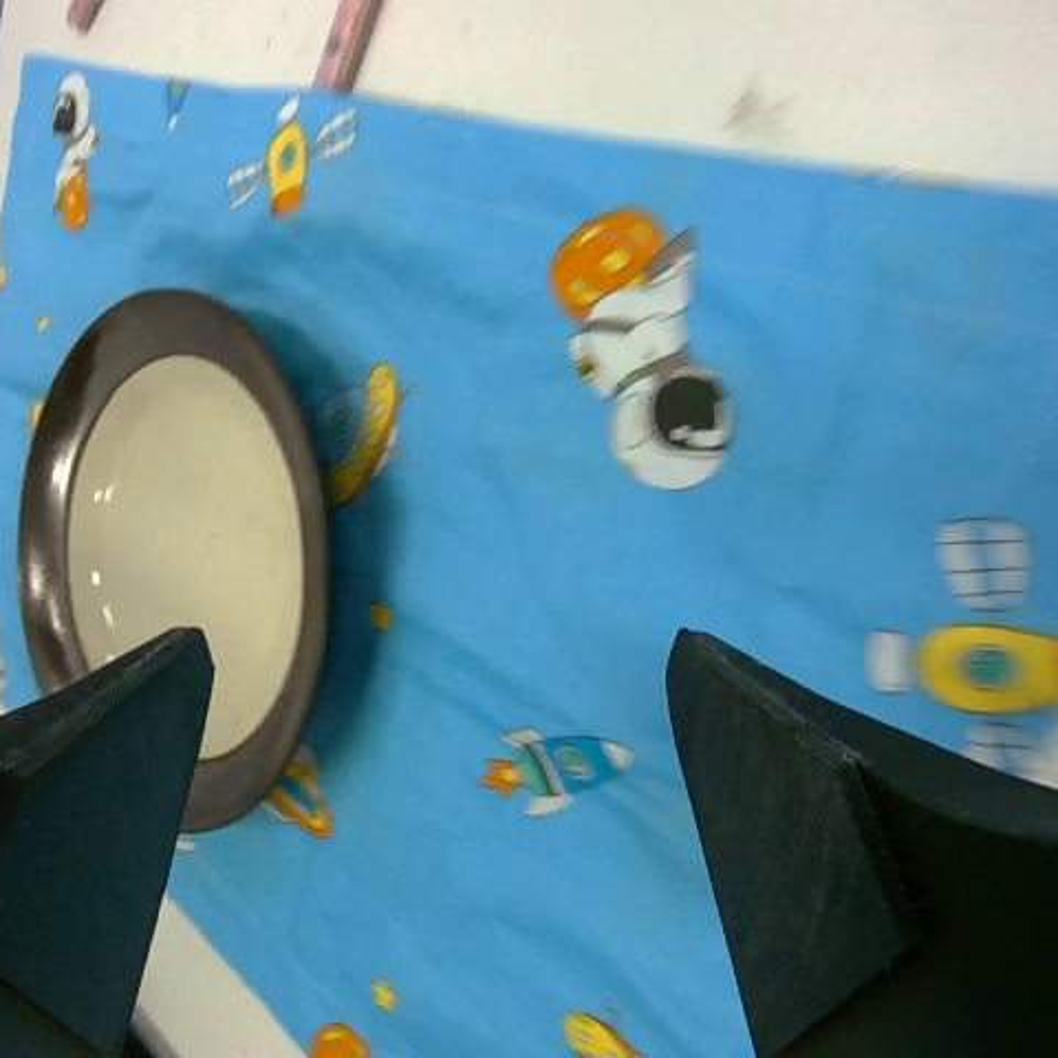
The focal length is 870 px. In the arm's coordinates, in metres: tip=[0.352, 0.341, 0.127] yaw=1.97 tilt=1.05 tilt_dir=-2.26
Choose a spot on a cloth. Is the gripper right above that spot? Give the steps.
Cloth: pixel (810, 417)
Going straight down, the gripper lands at: (702, 606)
Offset right in the picture ≈ 0.029 m
Offset up in the picture ≈ 0.048 m
Picture right, in the arm's axes = (cos(yaw), sin(yaw)) = (cos(1.97), sin(1.97)) = (-0.389, 0.921)
Picture up, in the arm's axes = (-sin(yaw), cos(yaw)) = (-0.921, -0.389)
Move = offset right × picture right + offset up × picture up = 0.029 × (-0.389, 0.921) + 0.048 × (-0.921, -0.389) = (-0.055, 0.008) m
Target = tip + move = (0.352, 0.341) + (-0.055, 0.008) = (0.297, 0.349) m
Length of the move = √((-0.055)² + 0.008²) = 0.056 m
Lined up (within 0.02 m)? 0.056 ≥ 0.02, so no
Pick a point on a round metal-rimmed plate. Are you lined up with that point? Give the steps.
Round metal-rimmed plate: pixel (168, 369)
Going straight down, the gripper lands at: (702, 606)
Offset right in the picture ≈ -0.226 m
Offset up in the picture ≈ 0.092 m
Picture right, in the arm's axes = (cos(yaw), sin(yaw)) = (cos(1.97), sin(1.97)) = (-0.389, 0.921)
Picture up, in the arm's axes = (-sin(yaw), cos(yaw)) = (-0.921, -0.389)
Move = offset right × picture right + offset up × picture up = -0.226 × (-0.389, 0.921) + 0.092 × (-0.921, -0.389) = (0.003, -0.244) m
Target = tip + move = (0.352, 0.341) + (0.003, -0.244) = (0.355, 0.097) m
Length of the move = √(0.003² + (-0.244)²) = 0.244 m
Lined up (within 0.02 m)? 0.244 ≥ 0.02, so no
